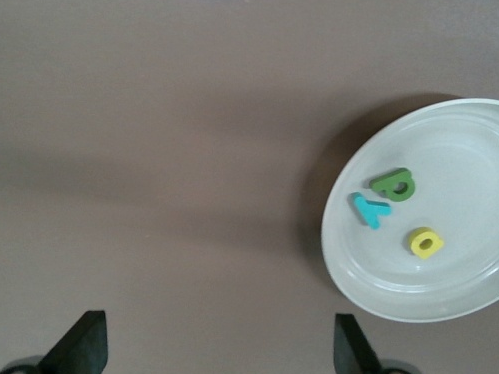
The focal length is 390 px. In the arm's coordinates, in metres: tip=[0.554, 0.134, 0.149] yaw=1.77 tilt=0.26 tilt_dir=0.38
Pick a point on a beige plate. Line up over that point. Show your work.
Beige plate: pixel (486, 289)
Going straight down, the gripper lands at: (224, 185)
Error right in the image ≈ 0.227 m
Error up in the image ≈ -0.099 m
Image right, in the arm's axes = (cos(yaw), sin(yaw)) = (cos(1.77), sin(1.77)) = (-0.198, 0.980)
Image up, in the arm's axes = (-sin(yaw), cos(yaw)) = (-0.980, -0.198)
Move = error right · image right + error up · image up = 0.227 · (-0.198, 0.980) + (-0.099) · (-0.980, -0.198) = (0.052, 0.242) m
New position = tip + move = (0.554, 0.134) + (0.052, 0.242) = (0.606, 0.376) m
Distance to move = √(0.052² + 0.242²) = 0.248 m
Lined up before moving (within 0.02 m)? 0.248 ≥ 0.02, so no
